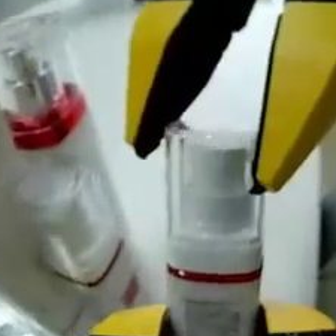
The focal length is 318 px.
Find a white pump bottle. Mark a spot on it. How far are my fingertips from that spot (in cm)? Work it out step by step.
Where the fingertips would meet: at (195, 291), depth ≈ 12.4 cm
White pump bottle: at (214, 294), depth ≈ 8.7 cm
Forward = object depth - fingertip depth = 8.7 - 12.4 = -3.7 cm
Right of the fingertips ≈ 0.6 cm
Down from the fingertips ≈ -1.4 cm
Straight-line distance = √(forward² + right² + down²) = √((-3.7)² + 0.6² + (-1.4)²) = 4.0 cm
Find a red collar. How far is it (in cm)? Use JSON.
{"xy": [44, 123], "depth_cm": 11.5}
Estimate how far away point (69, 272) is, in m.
0.110
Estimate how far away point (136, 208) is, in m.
0.249
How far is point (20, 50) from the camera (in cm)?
9.9
